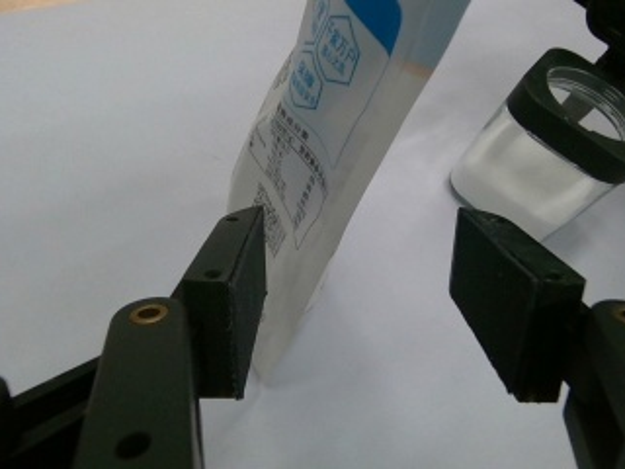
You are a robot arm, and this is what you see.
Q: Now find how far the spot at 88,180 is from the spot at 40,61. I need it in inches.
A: 3.8in
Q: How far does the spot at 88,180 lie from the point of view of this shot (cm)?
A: 21.4cm
